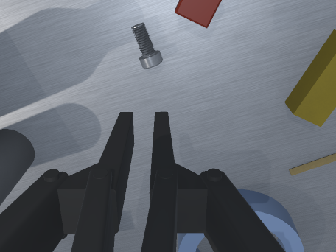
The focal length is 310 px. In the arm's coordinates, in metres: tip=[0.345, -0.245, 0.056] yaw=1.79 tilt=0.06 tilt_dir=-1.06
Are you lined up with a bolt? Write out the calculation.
Bolt: pixel (147, 47)
Spot straight below the gripper: (158, 69)
Offset right in the image ≈ -0.007 m
Offset up in the image ≈ 0.020 m
Image right, in the arm's axes = (cos(yaw), sin(yaw)) = (cos(1.79), sin(1.79)) = (-0.217, 0.976)
Image up, in the arm's axes = (-sin(yaw), cos(yaw)) = (-0.976, -0.217)
Move = offset right · image right + offset up · image up = -0.007 · (-0.217, 0.976) + 0.020 · (-0.976, -0.217) = (-0.018, -0.011) m
Goal = tip + move = (0.345, -0.245) + (-0.018, -0.011) = (0.327, -0.256) m
Distance to move = √((-0.018)² + (-0.011)²) = 0.021 m
Lined up (within 0.02 m)? 0.021 ≥ 0.02, so no
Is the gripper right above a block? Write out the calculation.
Block: pixel (199, 2)
Spot straight below the gripper: (158, 69)
Offset right in the image ≈ 0.027 m
Offset up in the image ≈ 0.051 m
Image right, in the arm's axes = (cos(yaw), sin(yaw)) = (cos(1.79), sin(1.79)) = (-0.217, 0.976)
Image up, in the arm's axes = (-sin(yaw), cos(yaw)) = (-0.976, -0.217)
Move = offset right · image right + offset up · image up = 0.027 · (-0.217, 0.976) + 0.051 · (-0.976, -0.217) = (-0.056, 0.015) m
Goal = tip + move = (0.345, -0.245) + (-0.056, 0.015) = (0.289, -0.230) m
Distance to move = √((-0.056)² + 0.015²) = 0.058 m
Lined up (within 0.02 m)? 0.058 ≥ 0.02, so no
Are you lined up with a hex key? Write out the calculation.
Hex key: pixel (331, 158)
Spot straight below the gripper: (158, 69)
Offset right in the image ≈ 0.135 m
Offset up in the image ≈ -0.068 m
Image right, in the arm's axes = (cos(yaw), sin(yaw)) = (cos(1.79), sin(1.79)) = (-0.217, 0.976)
Image up, in the arm's axes = (-sin(yaw), cos(yaw)) = (-0.976, -0.217)
Move = offset right · image right + offset up · image up = 0.135 · (-0.217, 0.976) + (-0.068) · (-0.976, -0.217) = (0.037, 0.147) m
Goal = tip + move = (0.345, -0.245) + (0.037, 0.147) = (0.382, -0.098) m
Distance to move = √(0.037² + 0.147²) = 0.152 m
Lined up (within 0.02 m)? 0.152 ≥ 0.02, so no
